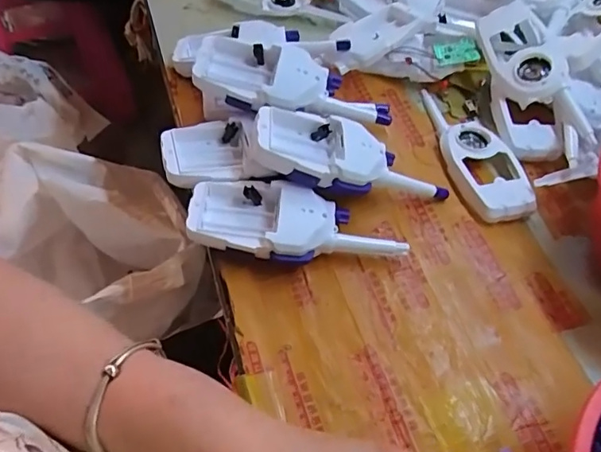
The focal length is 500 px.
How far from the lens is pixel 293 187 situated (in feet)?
1.27

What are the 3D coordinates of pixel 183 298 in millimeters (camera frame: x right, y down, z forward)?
(-125, 78, 529)

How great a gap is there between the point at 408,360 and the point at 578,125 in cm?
25.7

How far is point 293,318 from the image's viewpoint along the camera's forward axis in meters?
0.36

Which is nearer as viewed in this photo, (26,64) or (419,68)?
(419,68)

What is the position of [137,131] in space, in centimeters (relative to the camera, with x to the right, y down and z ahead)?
(-41.4, -23.9, 125.5)

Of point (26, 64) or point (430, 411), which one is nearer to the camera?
point (430, 411)

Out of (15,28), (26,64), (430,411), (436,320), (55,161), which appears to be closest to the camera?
(430,411)

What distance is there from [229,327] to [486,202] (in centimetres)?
23.2

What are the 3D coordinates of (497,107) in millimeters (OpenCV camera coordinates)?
(185, -111, 465)

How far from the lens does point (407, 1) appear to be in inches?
20.70

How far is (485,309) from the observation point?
37.2 centimetres

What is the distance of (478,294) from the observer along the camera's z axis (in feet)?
1.25

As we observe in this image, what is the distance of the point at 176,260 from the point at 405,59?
12.48 inches

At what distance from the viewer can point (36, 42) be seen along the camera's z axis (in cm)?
147.8

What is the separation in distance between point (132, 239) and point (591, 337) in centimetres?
51.3

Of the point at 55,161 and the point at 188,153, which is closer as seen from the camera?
the point at 188,153

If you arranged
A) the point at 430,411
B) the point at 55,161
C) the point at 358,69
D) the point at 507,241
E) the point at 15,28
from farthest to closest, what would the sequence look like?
the point at 15,28
the point at 55,161
the point at 358,69
the point at 507,241
the point at 430,411

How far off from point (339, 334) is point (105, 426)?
169mm

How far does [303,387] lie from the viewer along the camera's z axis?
0.34m

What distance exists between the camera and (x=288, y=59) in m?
0.42

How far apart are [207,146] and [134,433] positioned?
25.3cm

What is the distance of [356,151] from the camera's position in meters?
0.39
